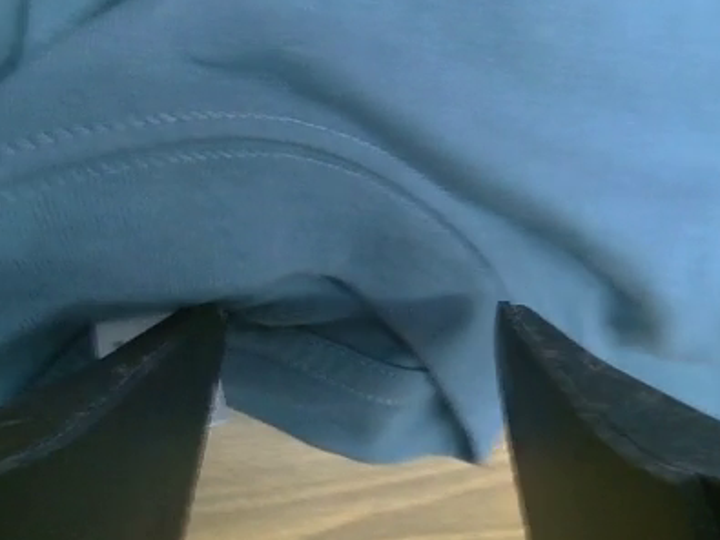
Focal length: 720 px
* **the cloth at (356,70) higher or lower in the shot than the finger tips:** Higher.
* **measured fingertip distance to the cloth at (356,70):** 51 mm.
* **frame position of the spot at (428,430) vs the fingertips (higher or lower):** Lower.
